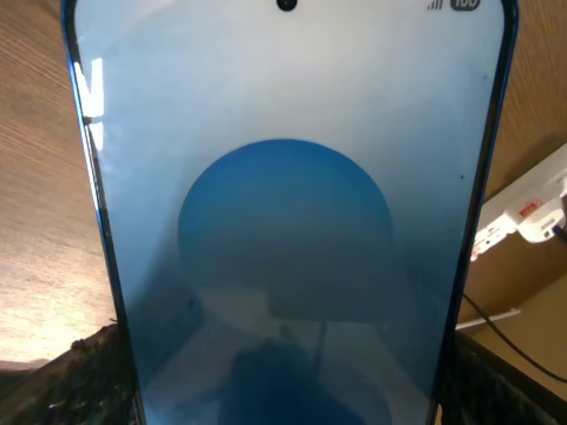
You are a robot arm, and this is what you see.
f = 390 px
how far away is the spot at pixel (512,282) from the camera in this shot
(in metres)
I'd estimate 0.641 metres.
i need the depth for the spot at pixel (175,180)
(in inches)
About 2.9 inches.
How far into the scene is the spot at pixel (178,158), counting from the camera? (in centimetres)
Approximately 7.3 centimetres.
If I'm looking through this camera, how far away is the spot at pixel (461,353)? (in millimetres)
Somewhere near 83 millimetres.
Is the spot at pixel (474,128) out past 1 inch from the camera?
Yes.
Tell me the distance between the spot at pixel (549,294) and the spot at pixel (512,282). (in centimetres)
approx 14.8 centimetres
